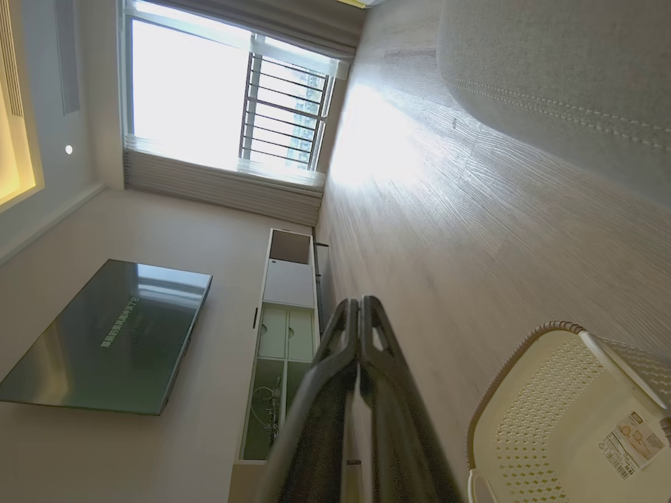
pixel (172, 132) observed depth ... 3.4 m
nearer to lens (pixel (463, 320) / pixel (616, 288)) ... Pixel (616, 288)
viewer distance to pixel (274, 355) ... 1.6 m
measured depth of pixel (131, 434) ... 1.6 m
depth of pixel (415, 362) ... 1.1 m
